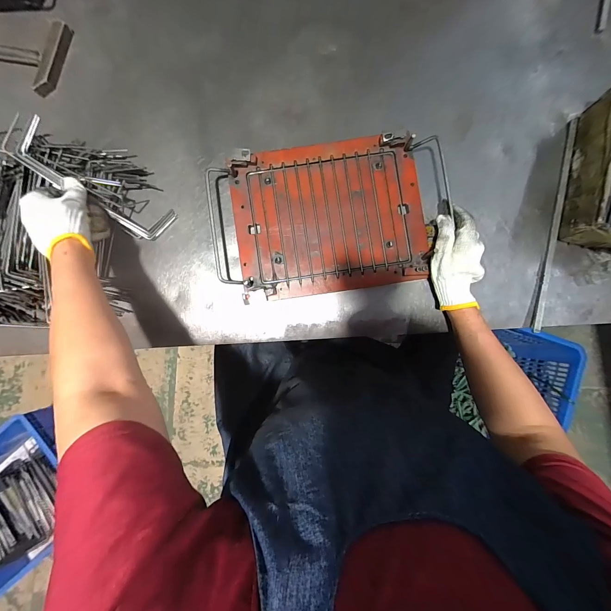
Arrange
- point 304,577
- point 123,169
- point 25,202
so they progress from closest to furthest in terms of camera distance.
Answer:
point 304,577
point 25,202
point 123,169

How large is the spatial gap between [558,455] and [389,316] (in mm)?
258

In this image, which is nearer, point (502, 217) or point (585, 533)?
point (585, 533)

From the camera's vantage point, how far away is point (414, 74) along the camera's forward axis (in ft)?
1.617

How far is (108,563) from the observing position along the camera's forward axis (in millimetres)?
164

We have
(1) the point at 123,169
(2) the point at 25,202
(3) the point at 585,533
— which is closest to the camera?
(3) the point at 585,533

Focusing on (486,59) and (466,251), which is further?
(486,59)

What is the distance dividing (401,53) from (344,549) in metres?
0.680

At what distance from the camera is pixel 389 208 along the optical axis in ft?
1.531

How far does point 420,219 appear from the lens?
46.3cm

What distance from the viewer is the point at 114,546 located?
0.172 meters

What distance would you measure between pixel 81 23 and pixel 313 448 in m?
0.771

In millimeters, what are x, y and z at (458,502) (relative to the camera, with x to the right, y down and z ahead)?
(116, 149, 218)

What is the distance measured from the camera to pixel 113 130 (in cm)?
48.9

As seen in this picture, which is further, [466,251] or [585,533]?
[466,251]

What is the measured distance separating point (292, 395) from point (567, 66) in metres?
0.707

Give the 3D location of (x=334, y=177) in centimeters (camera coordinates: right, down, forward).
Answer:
(4.8, -20.9, 46.7)

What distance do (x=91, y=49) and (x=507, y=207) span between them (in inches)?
29.67

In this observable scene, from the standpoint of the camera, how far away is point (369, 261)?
1.512ft

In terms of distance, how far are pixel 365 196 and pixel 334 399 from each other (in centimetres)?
32.1

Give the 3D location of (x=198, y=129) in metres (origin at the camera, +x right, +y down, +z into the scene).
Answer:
(-0.178, -0.292, 0.478)

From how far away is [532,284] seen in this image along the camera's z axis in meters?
0.464

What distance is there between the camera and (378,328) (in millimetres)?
485
